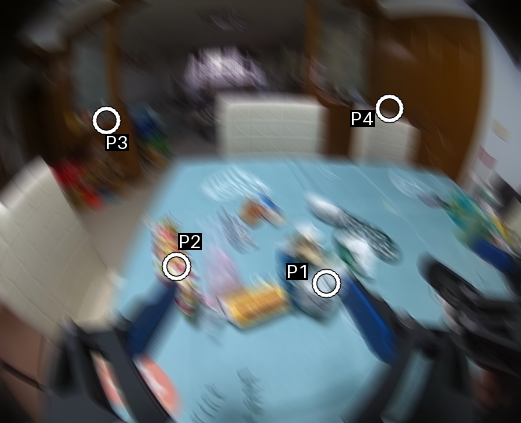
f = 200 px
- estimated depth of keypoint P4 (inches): 58.3
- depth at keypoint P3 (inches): 57.8
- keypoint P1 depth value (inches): 9.4
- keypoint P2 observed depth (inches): 11.9
